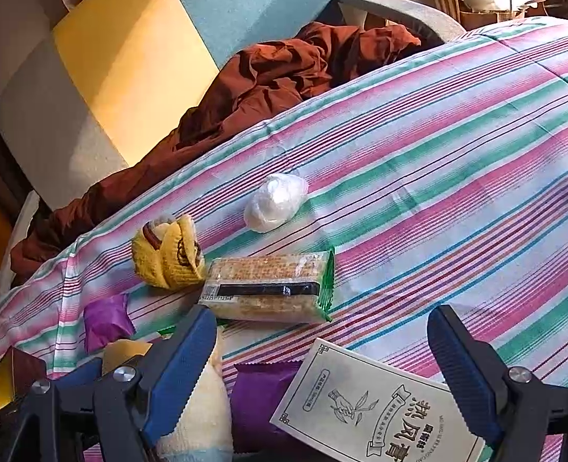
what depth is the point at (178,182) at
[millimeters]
379 mm
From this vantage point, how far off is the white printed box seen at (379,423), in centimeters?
11.6 cm
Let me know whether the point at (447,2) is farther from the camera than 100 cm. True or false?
false
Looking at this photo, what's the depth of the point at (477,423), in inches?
2.5 in
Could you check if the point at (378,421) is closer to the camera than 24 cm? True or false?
true
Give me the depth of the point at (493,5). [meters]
0.566 m
